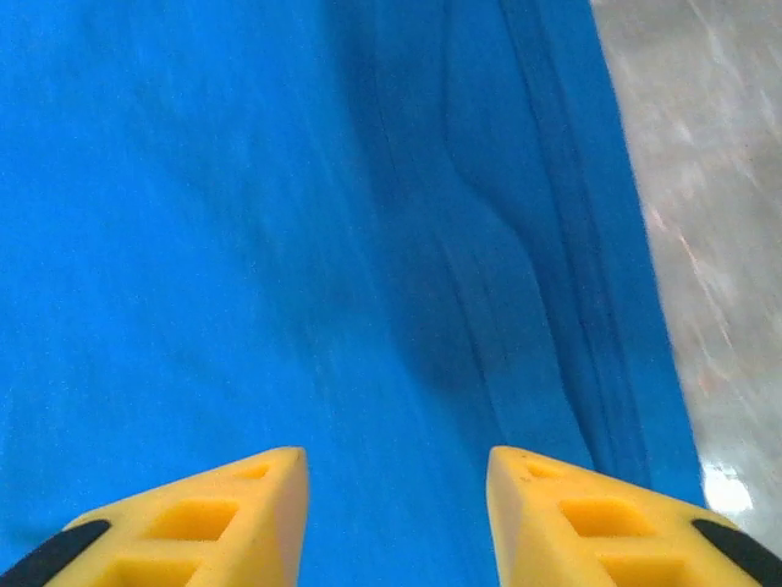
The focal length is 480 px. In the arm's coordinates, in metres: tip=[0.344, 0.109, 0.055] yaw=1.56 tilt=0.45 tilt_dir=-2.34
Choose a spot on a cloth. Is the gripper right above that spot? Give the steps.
Cloth: at (337, 229)
Going straight down, the gripper lands at: (441, 402)
Offset right in the picture ≈ -0.028 m
Offset up in the picture ≈ 0.046 m
Picture right, in the arm's axes = (cos(yaw), sin(yaw)) = (cos(1.56), sin(1.56)) = (0.011, 1.000)
Picture up, in the arm's axes = (-sin(yaw), cos(yaw)) = (-1.000, 0.011)
Move = offset right × picture right + offset up × picture up = -0.028 × (0.011, 1.000) + 0.046 × (-1.000, 0.011) = (-0.046, -0.027) m
Goal = tip + move = (0.344, 0.109) + (-0.046, -0.027) = (0.298, 0.082) m
Length of the move = √((-0.046)² + (-0.027)²) = 0.053 m
Lined up (within 0.02 m)? 0.053 ≥ 0.02, so no
